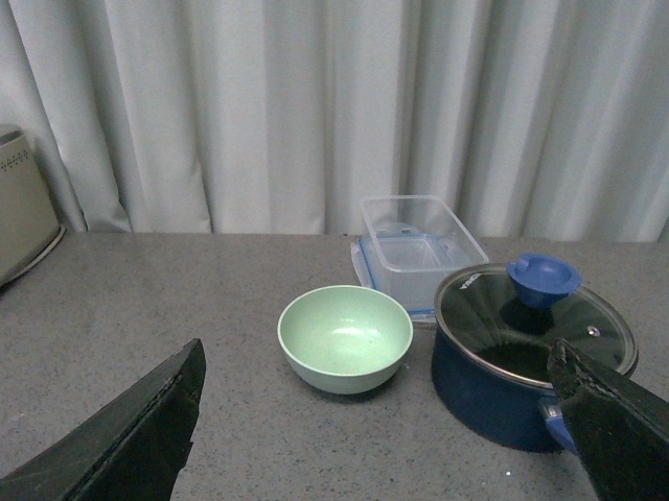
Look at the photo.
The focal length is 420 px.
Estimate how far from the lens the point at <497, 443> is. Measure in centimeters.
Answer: about 36.8 cm
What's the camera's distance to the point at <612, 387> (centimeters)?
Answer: about 8.0 cm
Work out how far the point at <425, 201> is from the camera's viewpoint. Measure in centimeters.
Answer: about 68.2 cm
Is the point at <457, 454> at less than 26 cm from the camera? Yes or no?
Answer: no
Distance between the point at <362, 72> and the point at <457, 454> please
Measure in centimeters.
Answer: about 49.1 cm
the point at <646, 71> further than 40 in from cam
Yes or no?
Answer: no
